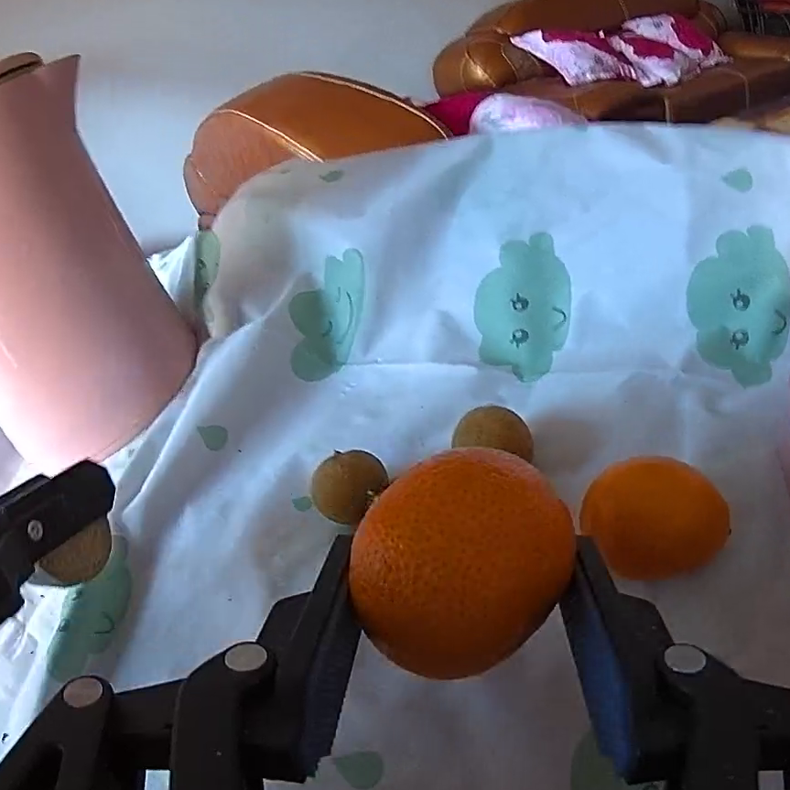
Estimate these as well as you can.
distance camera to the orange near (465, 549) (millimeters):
93
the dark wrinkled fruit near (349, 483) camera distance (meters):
0.175
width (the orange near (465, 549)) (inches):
1.7
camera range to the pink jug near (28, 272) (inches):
8.2
